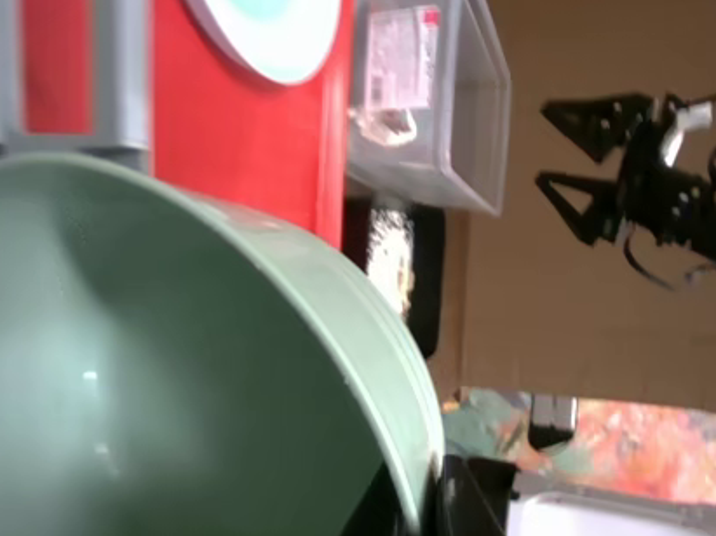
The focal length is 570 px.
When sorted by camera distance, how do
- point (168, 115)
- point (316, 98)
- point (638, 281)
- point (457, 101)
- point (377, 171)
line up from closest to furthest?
point (168, 115) → point (316, 98) → point (377, 171) → point (457, 101) → point (638, 281)

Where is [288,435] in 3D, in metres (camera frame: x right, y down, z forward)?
(-0.017, 0.042, 0.142)

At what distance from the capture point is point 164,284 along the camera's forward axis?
0.137 m

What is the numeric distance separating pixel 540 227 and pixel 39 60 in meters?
0.820

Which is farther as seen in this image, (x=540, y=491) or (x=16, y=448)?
(x=540, y=491)

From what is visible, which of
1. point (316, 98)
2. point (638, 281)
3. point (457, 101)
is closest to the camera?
point (316, 98)

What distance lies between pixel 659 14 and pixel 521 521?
765 mm

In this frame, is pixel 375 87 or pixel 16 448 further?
pixel 375 87

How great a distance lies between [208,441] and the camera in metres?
0.152

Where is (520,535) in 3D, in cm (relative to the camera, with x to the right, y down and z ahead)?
(14.7, 24.3, 49.2)

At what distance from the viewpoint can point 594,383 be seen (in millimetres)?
915

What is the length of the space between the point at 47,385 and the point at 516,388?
36.22 inches

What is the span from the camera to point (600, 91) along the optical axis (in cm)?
86.1

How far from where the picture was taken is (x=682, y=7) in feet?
2.635

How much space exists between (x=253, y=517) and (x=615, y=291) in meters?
0.872

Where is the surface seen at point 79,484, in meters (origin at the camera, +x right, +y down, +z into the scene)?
(-0.068, 0.053, 0.146)

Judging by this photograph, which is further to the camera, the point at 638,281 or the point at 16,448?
the point at 638,281

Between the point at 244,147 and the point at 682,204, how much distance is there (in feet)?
1.133

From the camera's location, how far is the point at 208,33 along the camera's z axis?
0.999 ft

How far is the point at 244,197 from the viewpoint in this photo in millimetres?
342

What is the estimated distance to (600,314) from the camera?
0.903 meters

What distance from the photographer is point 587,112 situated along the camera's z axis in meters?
0.463

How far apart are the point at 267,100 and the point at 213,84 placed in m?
0.048
